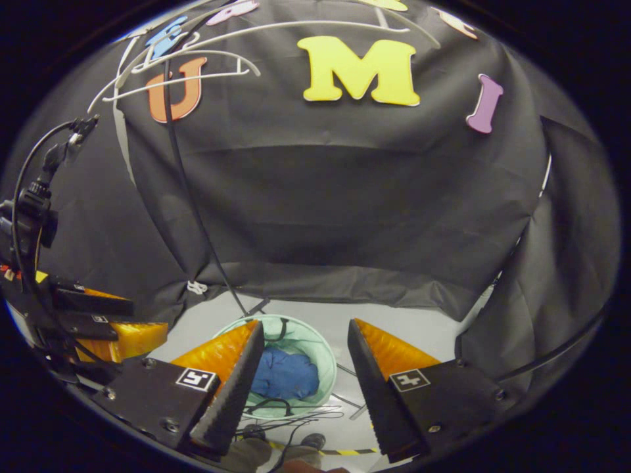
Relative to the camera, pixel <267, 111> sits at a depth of 520 mm.
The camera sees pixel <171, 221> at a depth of 827 mm.
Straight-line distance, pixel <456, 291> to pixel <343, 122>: 953 mm.
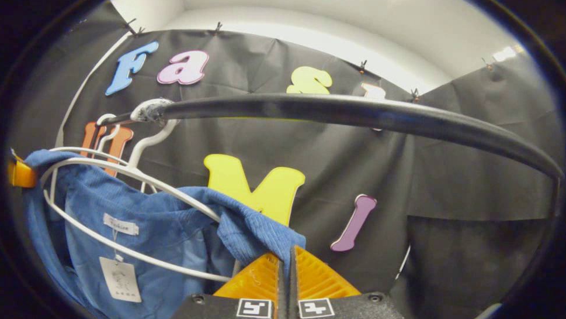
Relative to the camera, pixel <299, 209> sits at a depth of 614 mm.
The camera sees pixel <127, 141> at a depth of 466 mm.
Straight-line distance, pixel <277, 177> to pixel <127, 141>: 543 mm.
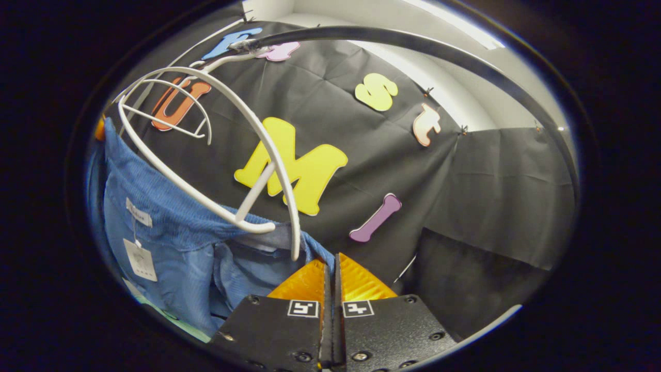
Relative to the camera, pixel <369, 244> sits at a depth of 694 mm.
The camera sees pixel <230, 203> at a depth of 515 mm.
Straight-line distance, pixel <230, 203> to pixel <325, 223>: 365 mm.
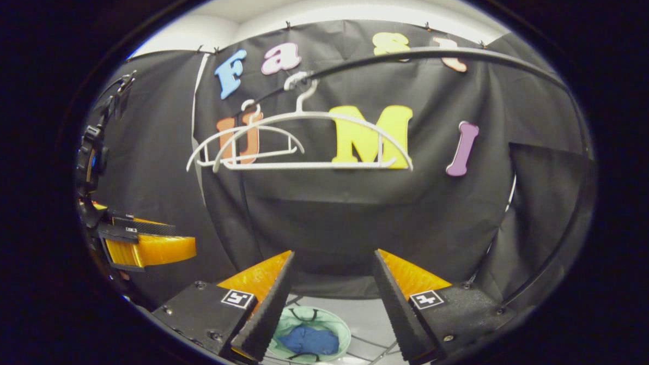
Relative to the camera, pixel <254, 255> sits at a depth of 971 mm.
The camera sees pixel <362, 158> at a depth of 714 mm.
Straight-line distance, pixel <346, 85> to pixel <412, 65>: 333 mm.
